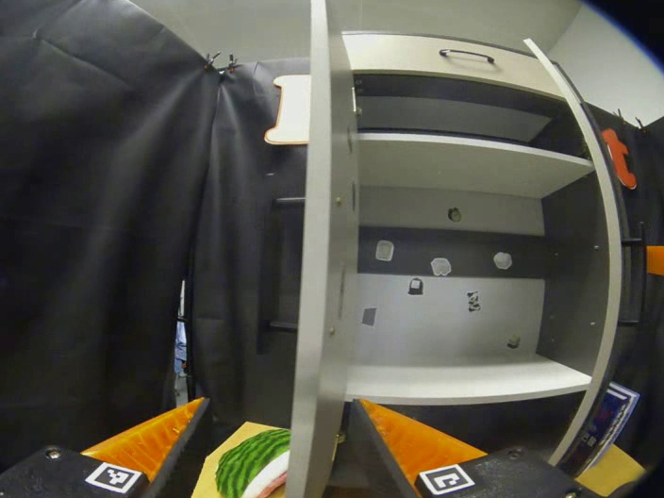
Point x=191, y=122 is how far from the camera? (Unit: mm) I'd say 729 mm.
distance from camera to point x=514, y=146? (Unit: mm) Maybe 434 mm.
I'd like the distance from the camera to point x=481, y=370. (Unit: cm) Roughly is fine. About 51 cm.
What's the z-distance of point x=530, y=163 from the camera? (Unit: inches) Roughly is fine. 18 in from the camera.
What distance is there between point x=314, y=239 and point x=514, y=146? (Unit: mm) It comes to 475 mm.
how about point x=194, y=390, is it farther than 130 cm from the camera no
